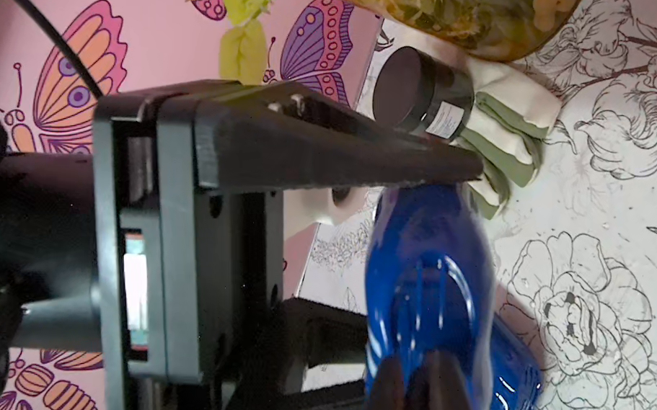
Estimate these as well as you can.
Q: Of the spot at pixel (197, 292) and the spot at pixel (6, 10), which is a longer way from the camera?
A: The spot at pixel (6, 10)
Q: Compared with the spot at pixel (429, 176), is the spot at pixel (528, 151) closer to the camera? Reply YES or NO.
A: NO
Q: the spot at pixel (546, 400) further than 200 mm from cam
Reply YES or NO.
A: YES
